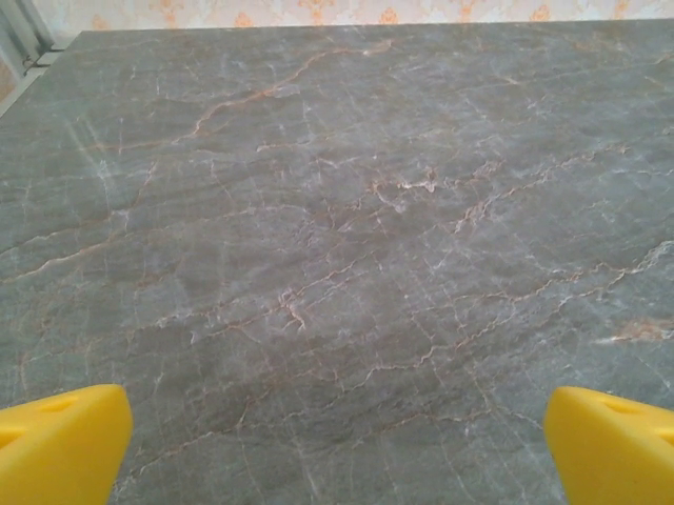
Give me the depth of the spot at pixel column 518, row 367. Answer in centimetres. It's roughly 17.0 cm from the lens.
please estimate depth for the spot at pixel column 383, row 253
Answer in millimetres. That's 210 mm.
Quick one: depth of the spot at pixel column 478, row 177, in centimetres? Roughly 24.3 cm.
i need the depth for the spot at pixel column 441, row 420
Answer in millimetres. Maybe 158 mm.
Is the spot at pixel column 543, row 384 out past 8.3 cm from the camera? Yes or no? Yes
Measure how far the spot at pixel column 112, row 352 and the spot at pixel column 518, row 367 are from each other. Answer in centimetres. About 17.4 cm apart.
